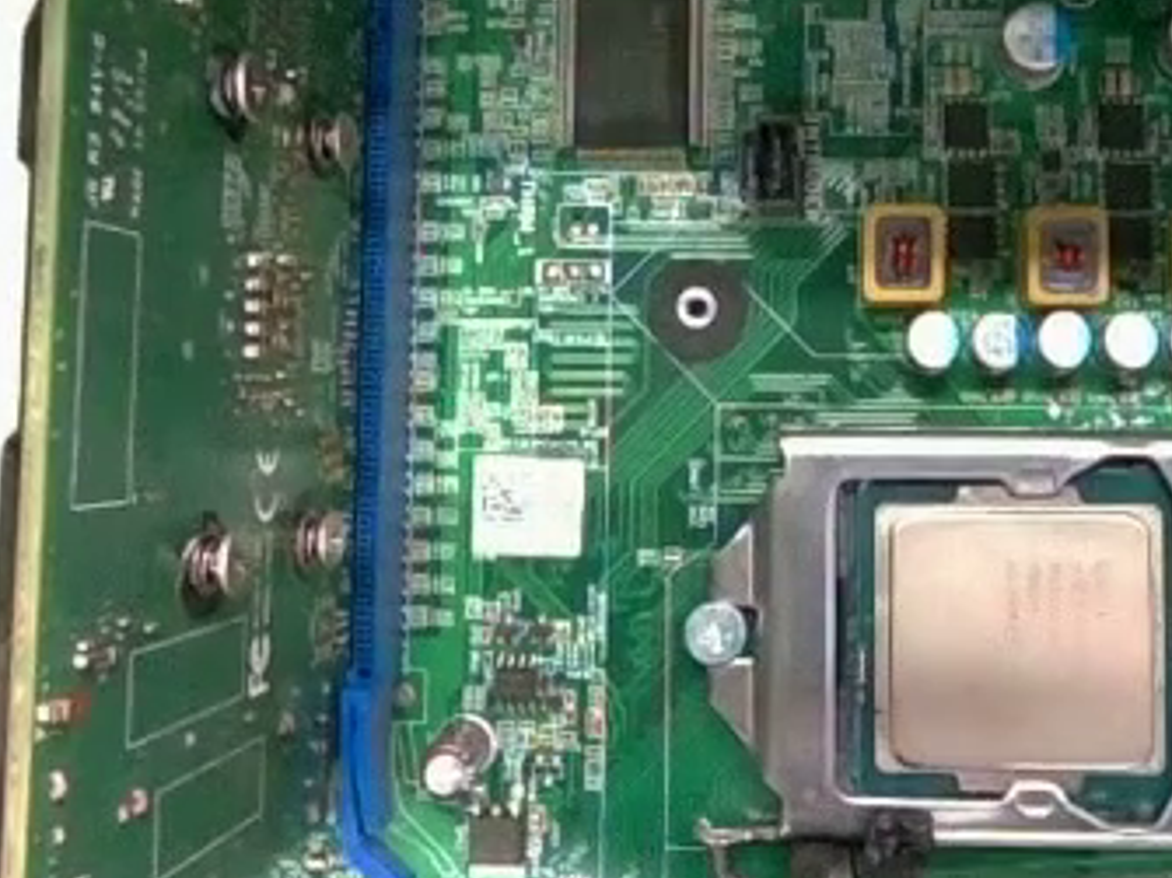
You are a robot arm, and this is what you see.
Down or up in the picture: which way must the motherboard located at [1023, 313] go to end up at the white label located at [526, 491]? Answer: down
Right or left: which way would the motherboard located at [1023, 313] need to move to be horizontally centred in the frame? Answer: left
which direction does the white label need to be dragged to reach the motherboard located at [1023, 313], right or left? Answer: right
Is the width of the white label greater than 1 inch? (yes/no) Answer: No
